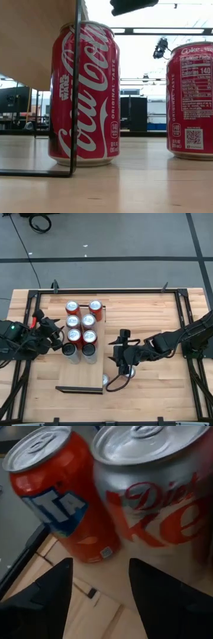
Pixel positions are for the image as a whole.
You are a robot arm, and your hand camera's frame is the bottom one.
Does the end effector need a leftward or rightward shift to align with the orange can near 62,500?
left
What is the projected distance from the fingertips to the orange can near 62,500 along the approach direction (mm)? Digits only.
30
